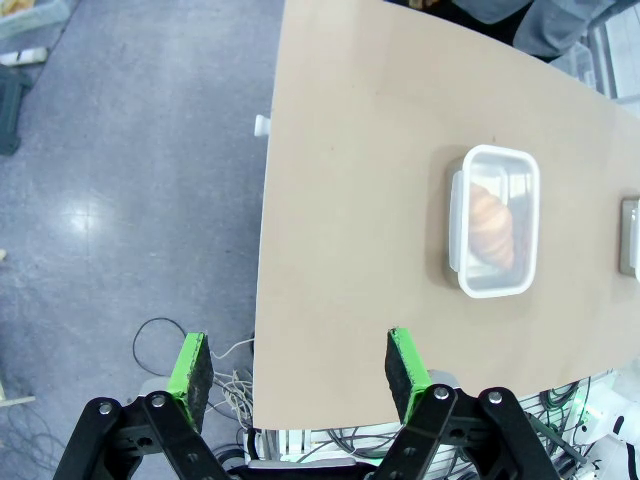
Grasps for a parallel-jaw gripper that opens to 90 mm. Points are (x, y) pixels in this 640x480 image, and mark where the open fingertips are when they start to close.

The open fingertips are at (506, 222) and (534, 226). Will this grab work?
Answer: Yes

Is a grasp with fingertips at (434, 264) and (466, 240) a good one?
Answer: Yes

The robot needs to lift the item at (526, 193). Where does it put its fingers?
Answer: [[433, 199], [470, 211]]

